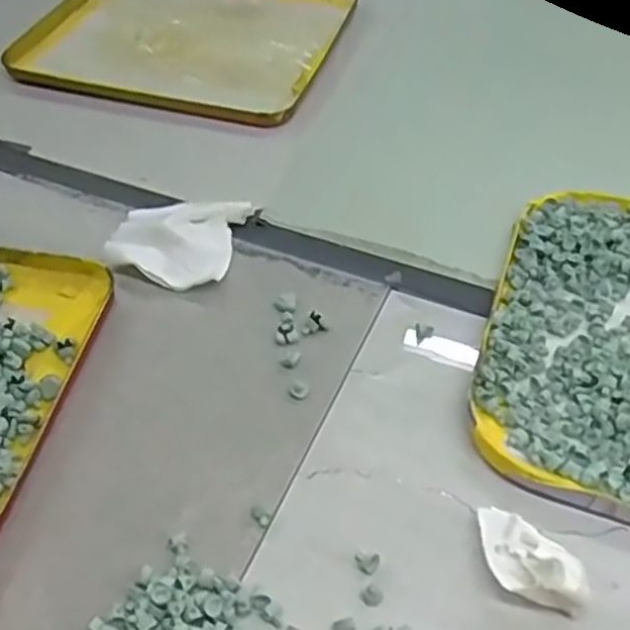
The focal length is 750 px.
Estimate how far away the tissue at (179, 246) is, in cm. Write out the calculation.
Endpoints: (102, 257), (256, 208)
Physical size ≈ 9.7 cm
Apparent size = √((256 − 102)² + (257 − 208)²) = 162 px
Distance = focal length × physical size / apparent size = 750 × 9.7 / 162 = 44.9 cm
